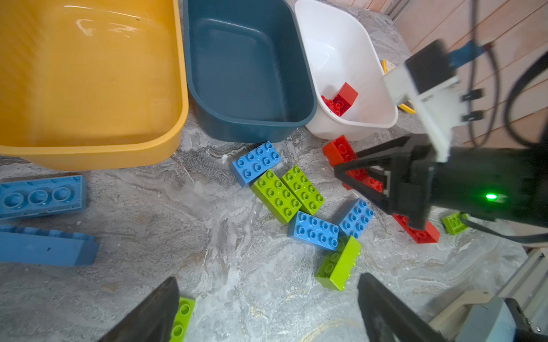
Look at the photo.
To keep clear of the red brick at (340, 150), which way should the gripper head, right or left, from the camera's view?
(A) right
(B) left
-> B
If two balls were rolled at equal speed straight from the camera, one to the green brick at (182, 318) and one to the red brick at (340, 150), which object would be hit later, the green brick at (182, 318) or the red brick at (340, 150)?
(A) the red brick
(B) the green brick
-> A
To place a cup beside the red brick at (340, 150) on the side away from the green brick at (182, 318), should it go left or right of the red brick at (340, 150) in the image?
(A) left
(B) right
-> B
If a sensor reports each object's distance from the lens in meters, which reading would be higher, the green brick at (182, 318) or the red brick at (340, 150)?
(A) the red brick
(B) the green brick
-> A
